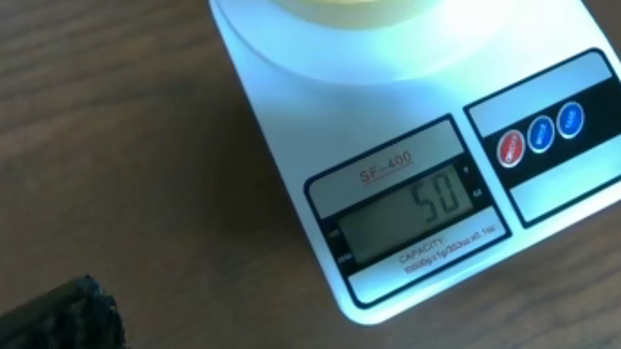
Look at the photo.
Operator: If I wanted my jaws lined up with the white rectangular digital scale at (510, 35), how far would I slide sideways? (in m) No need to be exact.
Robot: 0.05 meters to the right.
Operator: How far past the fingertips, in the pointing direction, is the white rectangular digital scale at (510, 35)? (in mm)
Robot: 174 millimeters.
